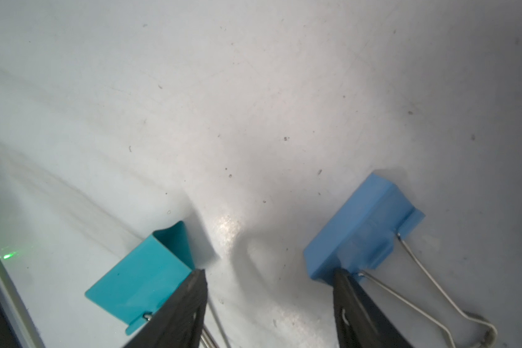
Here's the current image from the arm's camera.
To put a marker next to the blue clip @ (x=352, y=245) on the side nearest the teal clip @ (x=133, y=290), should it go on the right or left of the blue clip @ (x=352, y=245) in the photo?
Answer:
Left
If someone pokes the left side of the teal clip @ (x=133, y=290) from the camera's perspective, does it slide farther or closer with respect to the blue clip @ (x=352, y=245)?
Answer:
Closer
